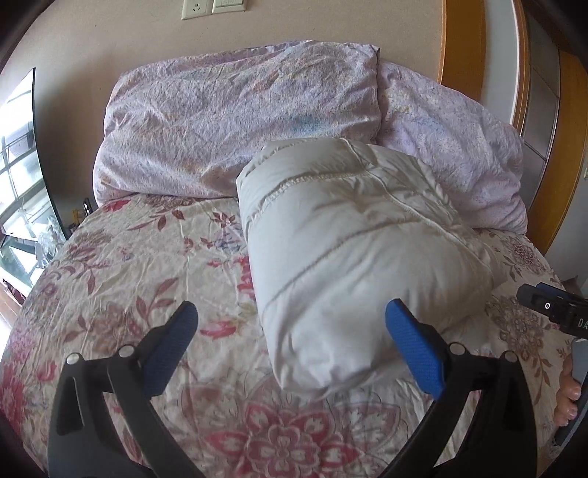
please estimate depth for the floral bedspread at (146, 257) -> 26.8 centimeters
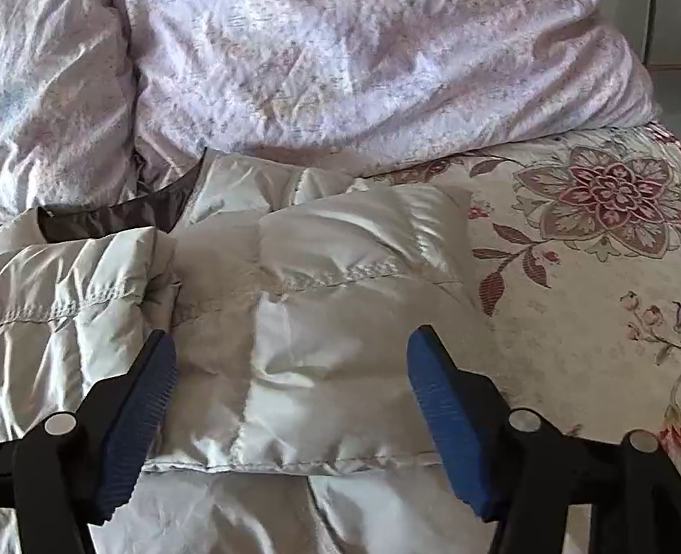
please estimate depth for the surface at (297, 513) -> 18.9 centimeters
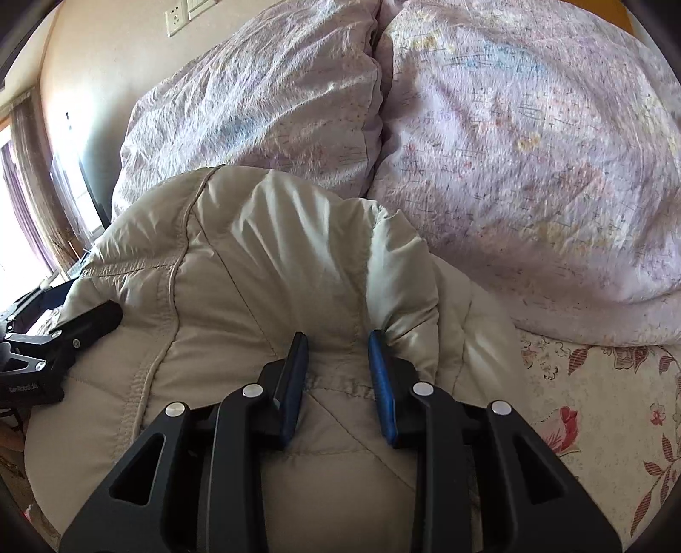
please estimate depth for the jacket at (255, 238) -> 12.2 centimeters
